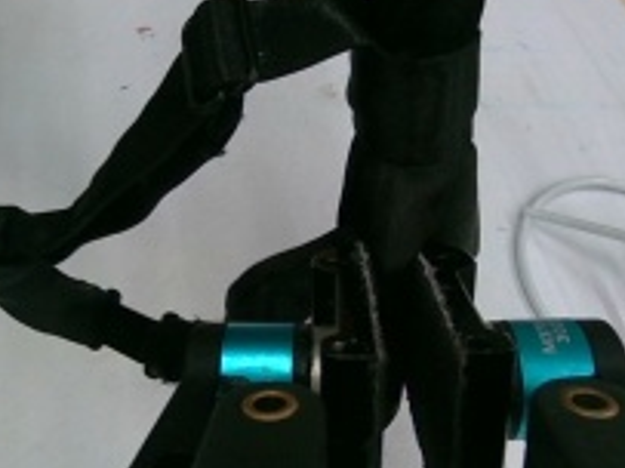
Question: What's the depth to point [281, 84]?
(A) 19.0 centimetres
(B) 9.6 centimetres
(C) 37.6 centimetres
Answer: (C)

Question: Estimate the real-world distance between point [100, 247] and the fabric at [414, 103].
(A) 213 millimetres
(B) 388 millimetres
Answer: (A)

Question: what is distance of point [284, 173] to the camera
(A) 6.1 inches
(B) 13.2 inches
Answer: (B)

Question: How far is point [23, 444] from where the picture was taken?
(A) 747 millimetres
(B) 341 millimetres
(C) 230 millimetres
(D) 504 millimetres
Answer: (C)

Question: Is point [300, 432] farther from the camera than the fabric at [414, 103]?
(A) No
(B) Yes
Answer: (A)

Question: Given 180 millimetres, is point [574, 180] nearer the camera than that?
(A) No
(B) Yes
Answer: (A)

